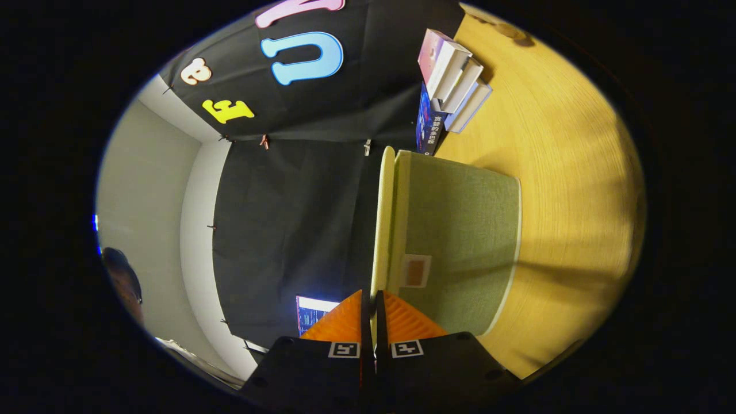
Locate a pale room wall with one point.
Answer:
(149, 212)

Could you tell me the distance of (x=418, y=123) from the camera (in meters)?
0.551

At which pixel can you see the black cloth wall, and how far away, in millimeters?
(293, 218), 1004 millimeters

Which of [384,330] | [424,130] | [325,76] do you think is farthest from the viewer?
[325,76]

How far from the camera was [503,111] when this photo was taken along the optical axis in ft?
0.665

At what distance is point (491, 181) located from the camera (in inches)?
7.32

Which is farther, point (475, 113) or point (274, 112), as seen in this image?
point (274, 112)

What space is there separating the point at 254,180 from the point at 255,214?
0.880 ft

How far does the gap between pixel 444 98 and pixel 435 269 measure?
0.340m

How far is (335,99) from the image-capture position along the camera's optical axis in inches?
29.78

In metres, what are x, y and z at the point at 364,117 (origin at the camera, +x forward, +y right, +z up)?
(0.910, -0.050, 0.613)

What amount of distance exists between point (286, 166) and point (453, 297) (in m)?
1.175

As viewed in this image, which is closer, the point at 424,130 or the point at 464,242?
the point at 464,242

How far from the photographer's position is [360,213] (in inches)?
39.83

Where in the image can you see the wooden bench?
(563, 190)

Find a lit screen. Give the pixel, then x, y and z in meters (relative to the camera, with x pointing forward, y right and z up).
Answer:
(314, 314), at (0.851, -0.322, -0.619)

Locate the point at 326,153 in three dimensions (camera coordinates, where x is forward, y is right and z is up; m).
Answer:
(1.067, -0.285, 0.425)

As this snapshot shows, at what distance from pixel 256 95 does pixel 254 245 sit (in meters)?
0.993

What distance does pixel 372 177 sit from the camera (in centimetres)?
104.5

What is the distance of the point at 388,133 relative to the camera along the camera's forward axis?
1.012 metres

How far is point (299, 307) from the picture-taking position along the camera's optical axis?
2.797 ft

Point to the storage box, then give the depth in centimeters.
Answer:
(460,242), 17.7 centimeters
